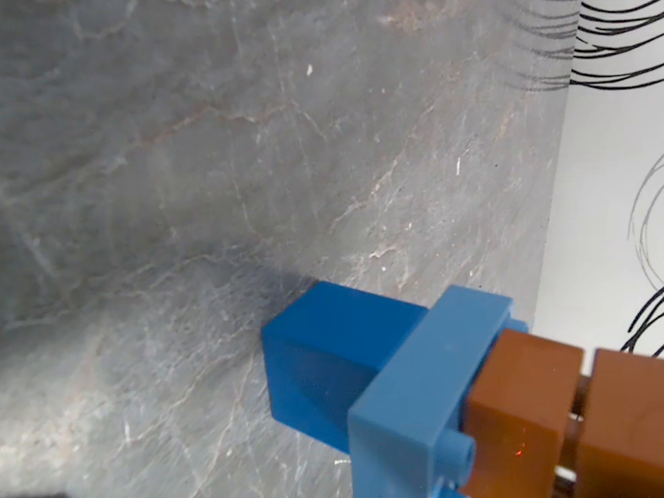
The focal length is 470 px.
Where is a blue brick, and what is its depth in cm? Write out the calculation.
Pixel: (329, 342)
Opposite edges: (286, 424), (360, 291)
Span in pixels = √((360 - 286)² + (424 - 291)²) = 152 px
Physical span ≈ 4.4 cm
Depth = focal length × physical span / span in pixels = 470 × 4.4 / 152 = 13.6 cm
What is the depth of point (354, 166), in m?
0.164
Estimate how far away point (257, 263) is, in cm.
13.0
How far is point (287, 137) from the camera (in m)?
0.132
